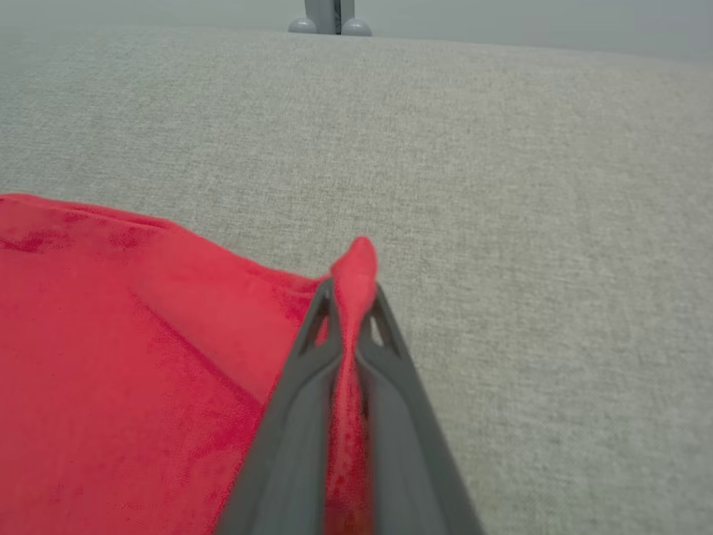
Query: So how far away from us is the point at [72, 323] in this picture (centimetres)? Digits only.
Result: 13.8
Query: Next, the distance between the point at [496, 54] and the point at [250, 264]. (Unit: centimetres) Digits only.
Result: 20.8
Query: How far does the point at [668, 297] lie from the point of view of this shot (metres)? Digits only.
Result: 0.150
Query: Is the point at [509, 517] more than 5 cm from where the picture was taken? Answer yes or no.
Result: yes
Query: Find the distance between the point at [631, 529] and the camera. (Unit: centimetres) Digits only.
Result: 11.0
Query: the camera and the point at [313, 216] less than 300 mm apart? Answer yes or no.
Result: yes
